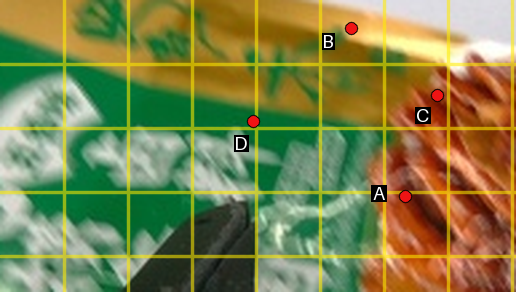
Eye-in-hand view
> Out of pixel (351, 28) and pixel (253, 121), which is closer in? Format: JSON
{"result": "pixel (253, 121)"}
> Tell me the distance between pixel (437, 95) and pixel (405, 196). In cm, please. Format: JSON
{"result_cm": 5.0}
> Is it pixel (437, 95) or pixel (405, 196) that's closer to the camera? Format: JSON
{"result": "pixel (405, 196)"}
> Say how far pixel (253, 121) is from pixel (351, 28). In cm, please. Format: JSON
{"result_cm": 6.3}
